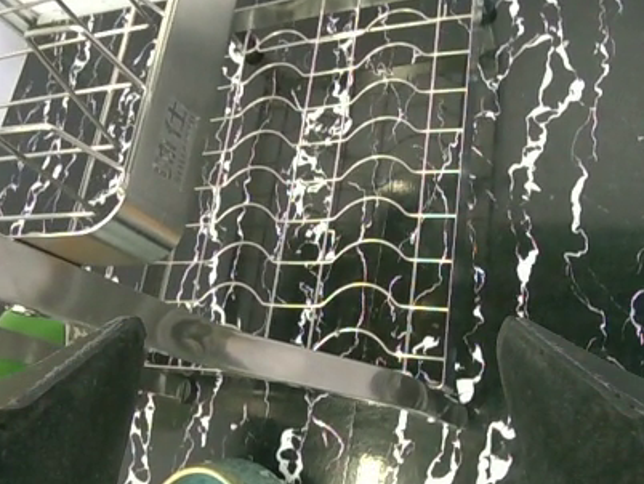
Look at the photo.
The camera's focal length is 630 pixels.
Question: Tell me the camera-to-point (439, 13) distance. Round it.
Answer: around 24 in

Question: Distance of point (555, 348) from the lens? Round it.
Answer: around 5 in

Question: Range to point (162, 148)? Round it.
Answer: around 8 in

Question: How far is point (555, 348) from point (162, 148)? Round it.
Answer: around 5 in

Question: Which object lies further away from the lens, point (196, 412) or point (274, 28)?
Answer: point (274, 28)

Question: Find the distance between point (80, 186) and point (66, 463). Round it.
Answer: around 27 in

